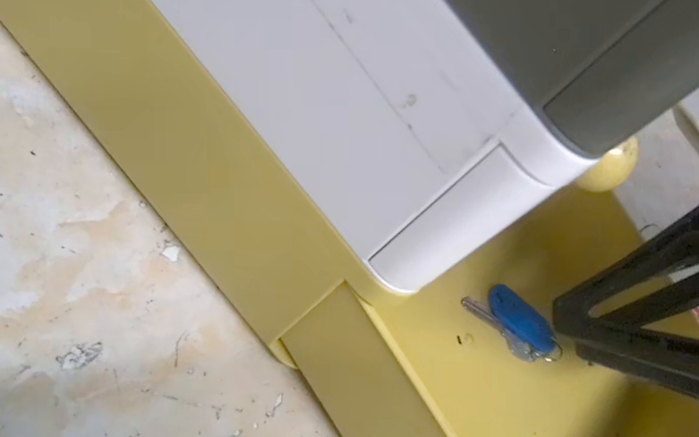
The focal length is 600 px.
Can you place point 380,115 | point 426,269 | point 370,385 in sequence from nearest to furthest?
1. point 380,115
2. point 426,269
3. point 370,385

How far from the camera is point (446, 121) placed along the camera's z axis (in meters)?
0.15

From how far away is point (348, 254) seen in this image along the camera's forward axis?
0.611 feet

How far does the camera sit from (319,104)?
0.548 feet

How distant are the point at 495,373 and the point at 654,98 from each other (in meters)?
0.20

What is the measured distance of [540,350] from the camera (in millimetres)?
314

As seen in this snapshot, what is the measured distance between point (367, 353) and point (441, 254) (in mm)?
50

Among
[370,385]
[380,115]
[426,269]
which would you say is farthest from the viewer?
[370,385]

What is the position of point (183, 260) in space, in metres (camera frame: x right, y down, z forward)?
(-0.066, 0.016, 0.238)

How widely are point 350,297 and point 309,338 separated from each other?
0.03m

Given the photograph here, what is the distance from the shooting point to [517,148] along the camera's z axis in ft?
0.46

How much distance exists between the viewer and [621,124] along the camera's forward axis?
0.424 ft

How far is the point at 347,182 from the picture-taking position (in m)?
0.17

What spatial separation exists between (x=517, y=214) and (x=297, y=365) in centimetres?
11.7

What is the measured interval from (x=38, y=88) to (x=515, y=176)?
19.4 cm

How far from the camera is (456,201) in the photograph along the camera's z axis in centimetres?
15.6

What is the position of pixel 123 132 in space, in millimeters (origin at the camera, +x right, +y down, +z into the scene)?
(-85, -29, 229)

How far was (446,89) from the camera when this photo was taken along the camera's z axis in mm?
143

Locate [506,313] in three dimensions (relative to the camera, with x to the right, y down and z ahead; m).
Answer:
(0.081, 0.048, 0.309)

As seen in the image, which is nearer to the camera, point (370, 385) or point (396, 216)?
point (396, 216)

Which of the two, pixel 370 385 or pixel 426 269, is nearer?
pixel 426 269

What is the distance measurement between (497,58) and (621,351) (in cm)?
14.5
